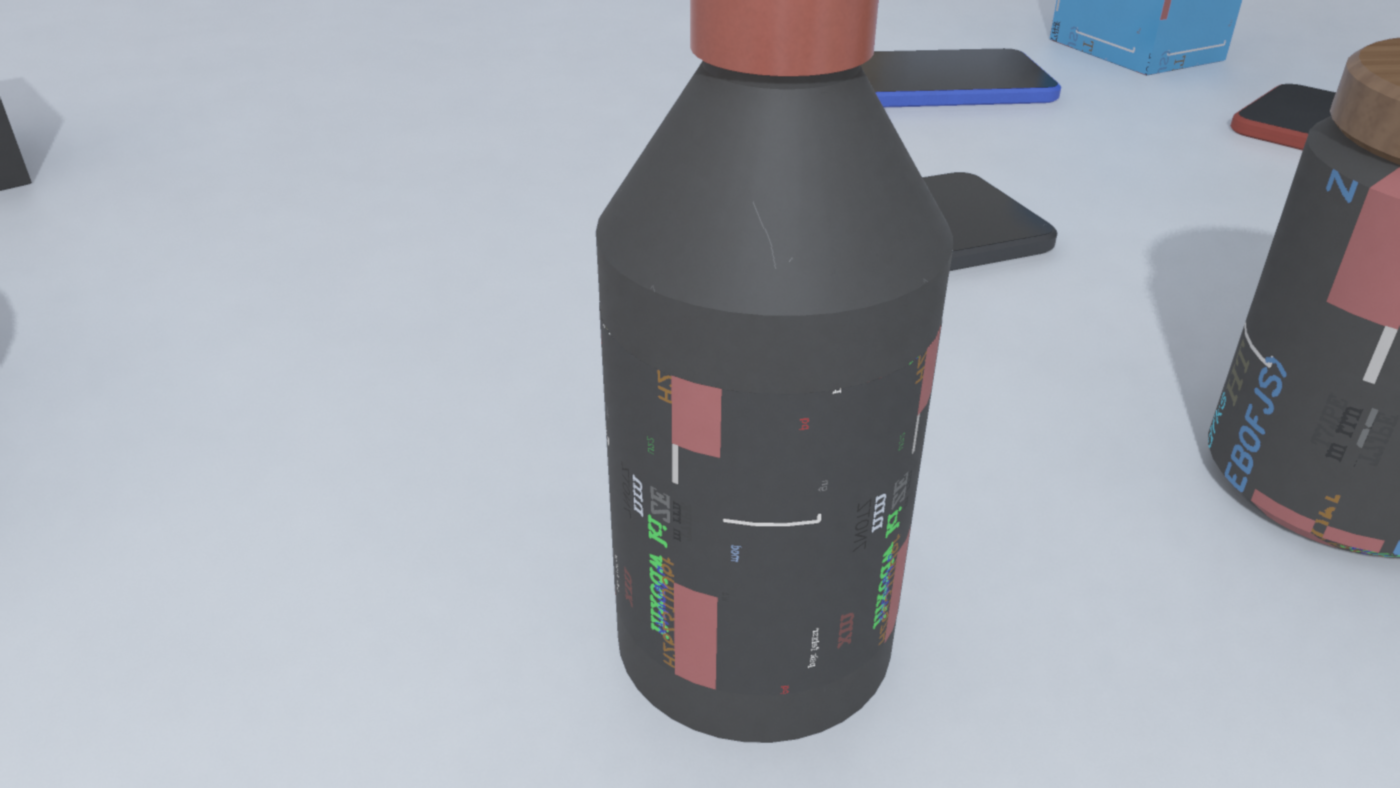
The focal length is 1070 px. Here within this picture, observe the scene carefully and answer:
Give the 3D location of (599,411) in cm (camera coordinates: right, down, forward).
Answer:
(-3.0, 0.5, 32.5)

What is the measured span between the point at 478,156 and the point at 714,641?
1.115 ft

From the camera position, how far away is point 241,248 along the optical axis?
0.414m

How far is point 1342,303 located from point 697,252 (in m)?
0.165

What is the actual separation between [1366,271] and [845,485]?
0.455 ft

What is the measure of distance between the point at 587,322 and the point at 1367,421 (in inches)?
9.04

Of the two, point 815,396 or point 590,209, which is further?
point 590,209

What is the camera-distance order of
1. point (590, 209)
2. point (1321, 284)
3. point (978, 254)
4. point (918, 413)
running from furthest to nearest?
point (590, 209)
point (978, 254)
point (1321, 284)
point (918, 413)

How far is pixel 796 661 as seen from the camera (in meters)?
0.212

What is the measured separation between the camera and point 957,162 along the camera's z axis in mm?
489

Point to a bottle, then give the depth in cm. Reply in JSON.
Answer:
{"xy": [767, 375], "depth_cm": 17.3}

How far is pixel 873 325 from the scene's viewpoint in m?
0.172

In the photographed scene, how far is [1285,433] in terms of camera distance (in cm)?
26.7

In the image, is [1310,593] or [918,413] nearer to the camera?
[918,413]

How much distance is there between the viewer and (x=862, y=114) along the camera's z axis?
17.1 cm

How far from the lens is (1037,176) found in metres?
0.476

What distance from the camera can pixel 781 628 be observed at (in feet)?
0.675

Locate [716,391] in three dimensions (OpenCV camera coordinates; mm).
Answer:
(3, 0, 177)
